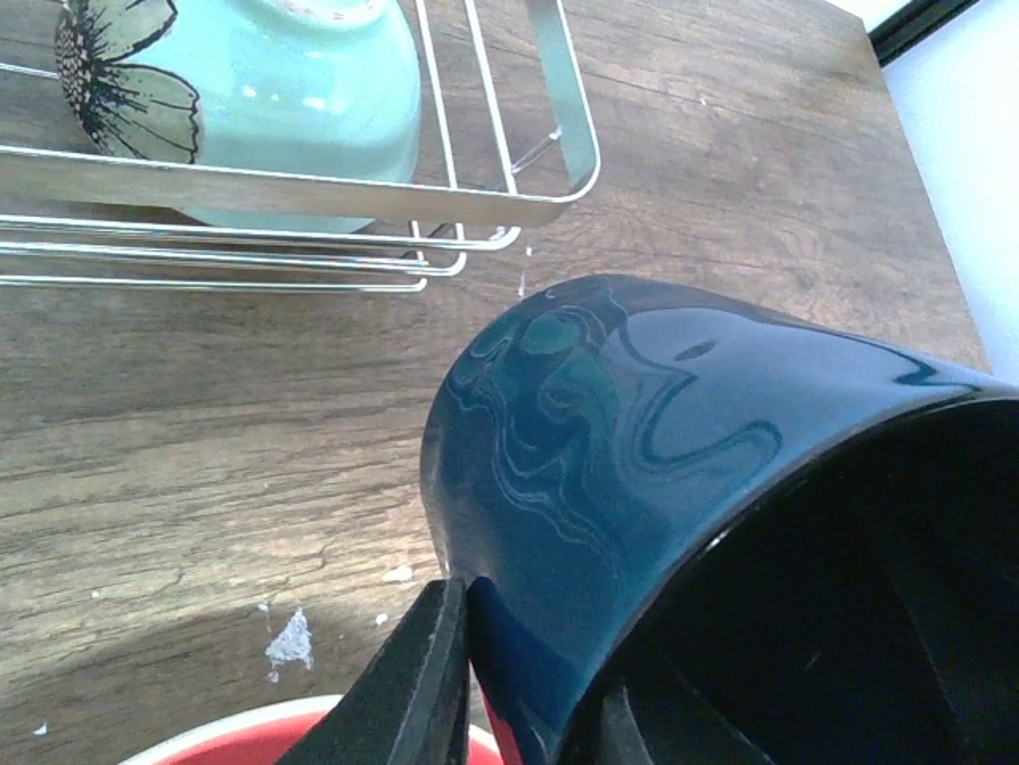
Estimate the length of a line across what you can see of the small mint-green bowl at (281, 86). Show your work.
Real span ≈ 10.8 cm
Opposite edges: (64, 91), (419, 91)
Apparent span = 419 − 64 = 355 px
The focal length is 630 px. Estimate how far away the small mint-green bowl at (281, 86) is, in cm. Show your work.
Depth = focal length × real span / apparent span = 630 × 10.8 / 355 = 19.2 cm
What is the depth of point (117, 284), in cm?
20.8
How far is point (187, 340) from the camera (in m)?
0.216
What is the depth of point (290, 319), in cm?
23.7
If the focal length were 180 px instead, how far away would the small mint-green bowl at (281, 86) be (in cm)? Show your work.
Depth = focal length × real span / apparent span = 180 × 10.8 / 355 = 5.5 cm
